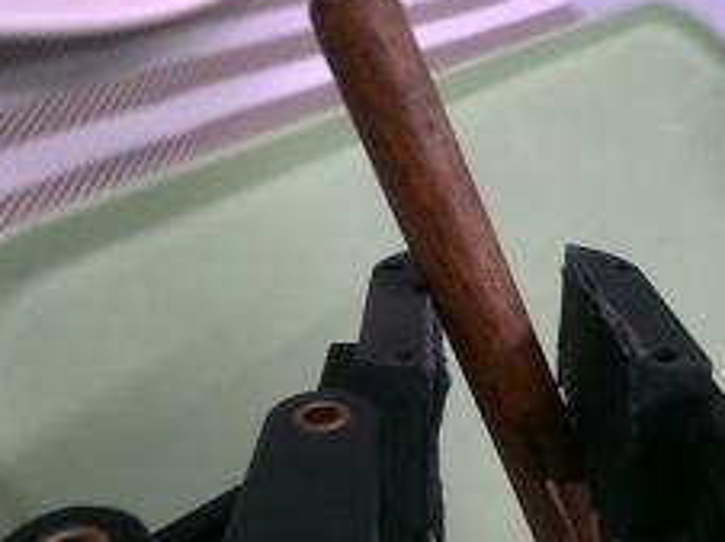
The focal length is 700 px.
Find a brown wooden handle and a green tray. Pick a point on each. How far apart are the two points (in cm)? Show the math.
Brown wooden handle: pixel (370, 49), depth ≈ 8.4 cm
Green tray: pixel (126, 328), depth ≈ 14.6 cm
Gap in the image plane ≈ 7.0 cm
Depth gap = 14.6 − 8.4 = 6.2 cm
Distance = √(gap in the image plane² + depth gap²) = √(7.0² + 6.2²) = 9.4 cm
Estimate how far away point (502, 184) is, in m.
0.230
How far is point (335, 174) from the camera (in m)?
0.198
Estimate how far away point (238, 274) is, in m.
0.166
